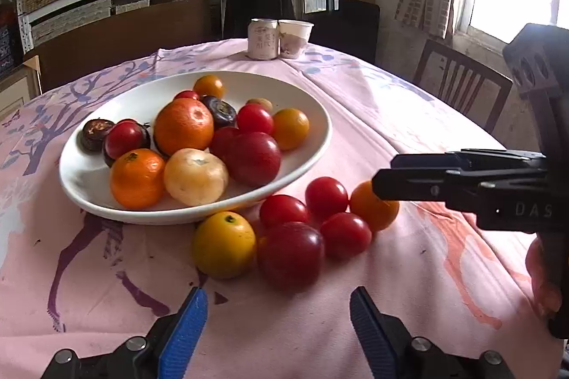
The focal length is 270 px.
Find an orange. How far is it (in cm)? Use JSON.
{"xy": [373, 205], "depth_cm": 16.3}
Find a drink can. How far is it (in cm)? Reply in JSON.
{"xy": [263, 38], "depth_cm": 44.0}
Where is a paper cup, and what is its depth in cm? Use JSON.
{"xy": [294, 38], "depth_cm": 45.3}
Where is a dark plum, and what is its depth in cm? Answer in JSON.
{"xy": [291, 254], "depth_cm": 13.2}
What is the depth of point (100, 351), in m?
0.114
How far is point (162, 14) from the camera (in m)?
0.805
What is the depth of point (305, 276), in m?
0.133
